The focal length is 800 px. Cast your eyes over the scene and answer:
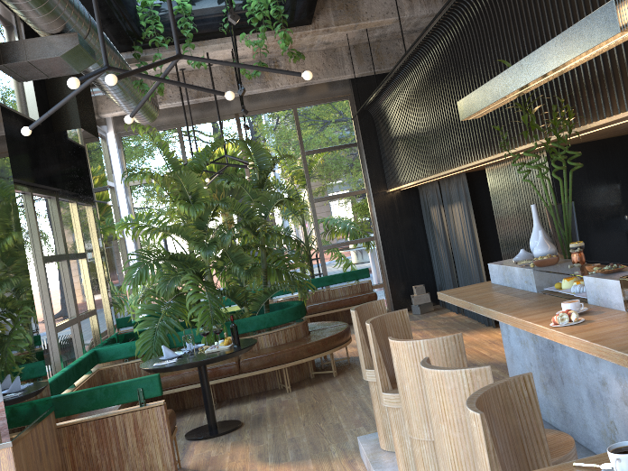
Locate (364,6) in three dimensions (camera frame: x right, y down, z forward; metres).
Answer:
(0.59, -2.71, 9.35)

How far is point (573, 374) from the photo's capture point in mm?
4682

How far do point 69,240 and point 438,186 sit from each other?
5287 mm

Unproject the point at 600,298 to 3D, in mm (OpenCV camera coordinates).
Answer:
(1482, 327, 4062)

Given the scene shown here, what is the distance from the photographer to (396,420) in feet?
15.3

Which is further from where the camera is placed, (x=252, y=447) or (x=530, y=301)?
(x=252, y=447)

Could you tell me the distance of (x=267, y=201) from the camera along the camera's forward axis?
9.73m

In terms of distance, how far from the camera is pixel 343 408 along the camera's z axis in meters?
7.60

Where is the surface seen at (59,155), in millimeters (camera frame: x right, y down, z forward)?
(-2812, -893, 9121)

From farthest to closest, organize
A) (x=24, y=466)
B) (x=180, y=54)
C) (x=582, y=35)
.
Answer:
1. (x=24, y=466)
2. (x=180, y=54)
3. (x=582, y=35)

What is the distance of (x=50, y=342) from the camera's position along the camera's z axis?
808cm

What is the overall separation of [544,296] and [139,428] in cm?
323

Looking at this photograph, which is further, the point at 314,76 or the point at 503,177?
the point at 314,76

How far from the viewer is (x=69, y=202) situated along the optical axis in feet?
29.9

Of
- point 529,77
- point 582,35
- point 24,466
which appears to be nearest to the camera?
point 582,35

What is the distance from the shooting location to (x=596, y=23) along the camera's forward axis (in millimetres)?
3488

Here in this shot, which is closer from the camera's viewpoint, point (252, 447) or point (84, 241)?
point (252, 447)

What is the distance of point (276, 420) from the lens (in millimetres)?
7656

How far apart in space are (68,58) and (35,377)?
239cm

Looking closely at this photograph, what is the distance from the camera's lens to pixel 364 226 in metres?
13.6

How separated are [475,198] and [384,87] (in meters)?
2.20

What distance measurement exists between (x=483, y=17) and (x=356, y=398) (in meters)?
3.79

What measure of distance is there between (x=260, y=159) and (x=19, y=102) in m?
2.89
